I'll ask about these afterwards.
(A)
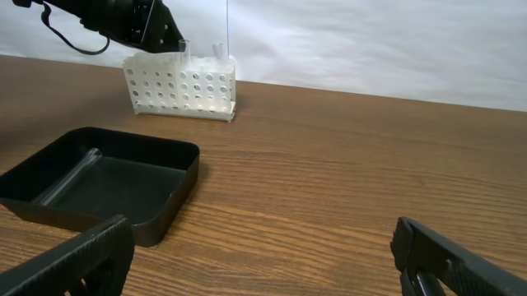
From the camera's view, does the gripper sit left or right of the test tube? Right.
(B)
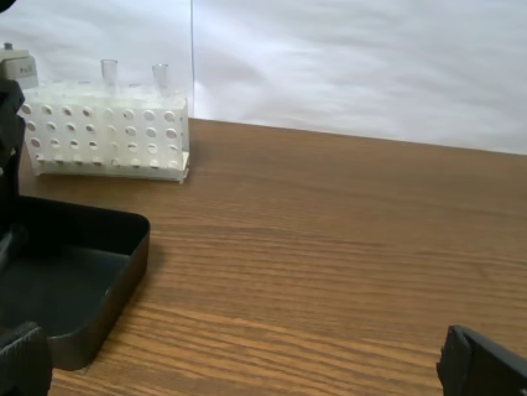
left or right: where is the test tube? Left.
